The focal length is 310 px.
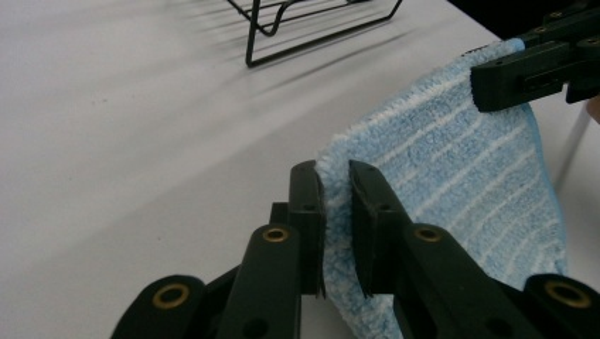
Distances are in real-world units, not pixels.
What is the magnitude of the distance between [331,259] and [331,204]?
1.6cm

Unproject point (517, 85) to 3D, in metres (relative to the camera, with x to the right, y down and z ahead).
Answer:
(0.096, -0.038, 0.135)

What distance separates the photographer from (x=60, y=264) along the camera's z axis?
0.419 ft

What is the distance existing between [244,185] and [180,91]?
0.260ft

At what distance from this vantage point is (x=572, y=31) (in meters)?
0.158

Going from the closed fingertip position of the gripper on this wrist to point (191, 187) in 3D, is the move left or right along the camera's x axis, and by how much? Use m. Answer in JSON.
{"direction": "left", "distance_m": 0.067}

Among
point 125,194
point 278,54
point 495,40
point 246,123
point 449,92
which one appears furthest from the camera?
point 495,40

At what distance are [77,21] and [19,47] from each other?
0.039 metres

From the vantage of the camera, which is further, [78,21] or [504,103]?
[78,21]

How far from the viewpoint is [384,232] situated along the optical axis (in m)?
0.069

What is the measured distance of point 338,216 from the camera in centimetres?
9.0

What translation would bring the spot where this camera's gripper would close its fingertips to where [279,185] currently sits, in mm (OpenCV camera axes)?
(-22, 2, 65)

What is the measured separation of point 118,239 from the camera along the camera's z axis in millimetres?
139

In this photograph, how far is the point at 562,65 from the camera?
5.42 inches

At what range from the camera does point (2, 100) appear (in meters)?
0.161

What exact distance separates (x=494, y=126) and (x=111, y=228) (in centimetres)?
18.4

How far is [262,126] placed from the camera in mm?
199

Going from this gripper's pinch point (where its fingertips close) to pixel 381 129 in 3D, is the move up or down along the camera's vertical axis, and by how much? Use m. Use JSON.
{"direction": "up", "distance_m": 0.022}

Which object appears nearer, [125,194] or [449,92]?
[449,92]

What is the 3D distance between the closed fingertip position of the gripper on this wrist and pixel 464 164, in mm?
60

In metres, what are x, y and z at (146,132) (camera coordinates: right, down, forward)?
(-0.087, -0.021, 0.174)

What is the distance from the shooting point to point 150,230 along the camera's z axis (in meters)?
0.145

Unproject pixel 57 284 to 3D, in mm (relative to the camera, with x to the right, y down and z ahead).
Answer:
(-99, 47, 124)

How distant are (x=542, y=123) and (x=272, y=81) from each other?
26.6 cm

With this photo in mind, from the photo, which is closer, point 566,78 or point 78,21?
point 566,78

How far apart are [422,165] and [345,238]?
48 millimetres

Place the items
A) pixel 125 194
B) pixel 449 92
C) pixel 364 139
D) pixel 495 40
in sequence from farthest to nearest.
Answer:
pixel 495 40, pixel 125 194, pixel 449 92, pixel 364 139
